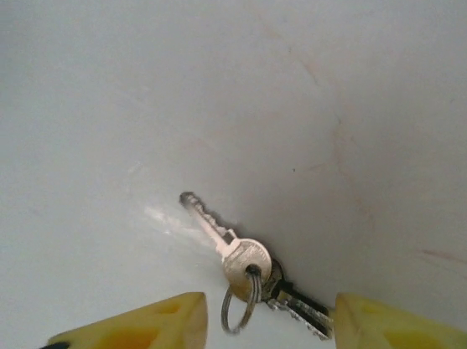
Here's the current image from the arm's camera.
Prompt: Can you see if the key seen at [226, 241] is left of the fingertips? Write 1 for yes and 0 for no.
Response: 1

